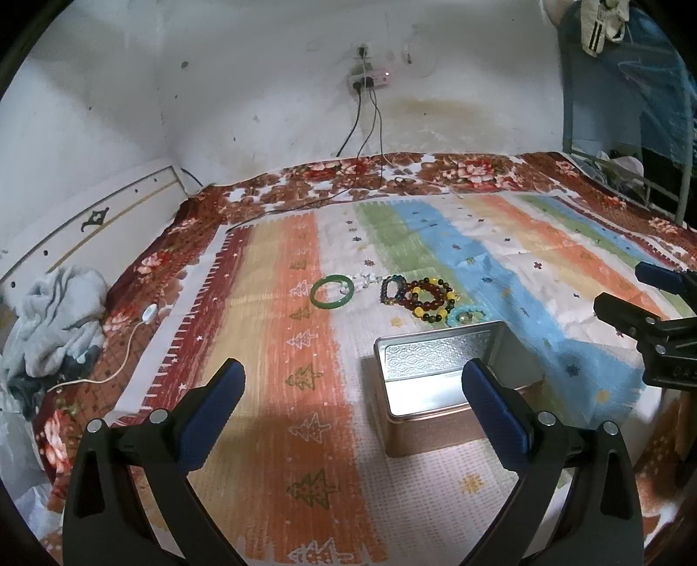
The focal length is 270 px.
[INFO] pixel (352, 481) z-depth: 0.188 m.
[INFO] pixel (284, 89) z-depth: 0.915 m.
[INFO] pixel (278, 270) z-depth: 0.523 m.
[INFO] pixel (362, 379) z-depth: 0.290 m.
